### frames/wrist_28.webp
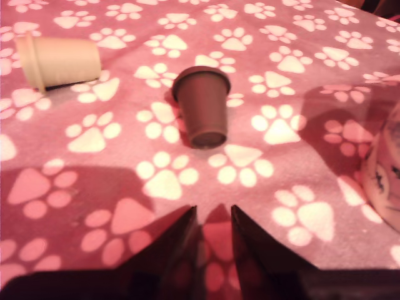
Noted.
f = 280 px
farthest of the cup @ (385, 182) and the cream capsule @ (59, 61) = The cream capsule.
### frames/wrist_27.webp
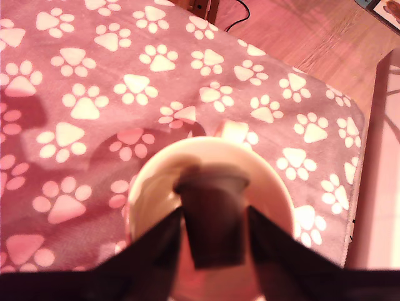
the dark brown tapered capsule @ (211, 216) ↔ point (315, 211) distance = 5.9 in.
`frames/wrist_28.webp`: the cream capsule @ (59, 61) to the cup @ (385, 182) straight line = 7.5 in.
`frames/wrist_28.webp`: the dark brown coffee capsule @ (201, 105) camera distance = 5.9 in.
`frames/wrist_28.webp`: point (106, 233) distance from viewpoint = 5.1 in.
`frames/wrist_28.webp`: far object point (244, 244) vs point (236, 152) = Point (236, 152).
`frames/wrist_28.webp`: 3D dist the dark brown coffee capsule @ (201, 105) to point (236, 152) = 1.4 in.
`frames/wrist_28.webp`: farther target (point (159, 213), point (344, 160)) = Point (344, 160).
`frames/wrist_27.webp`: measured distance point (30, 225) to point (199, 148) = 4.8 in.
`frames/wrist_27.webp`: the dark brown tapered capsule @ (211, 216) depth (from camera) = 4.4 in.
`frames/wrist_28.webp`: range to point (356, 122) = 7.3 in.
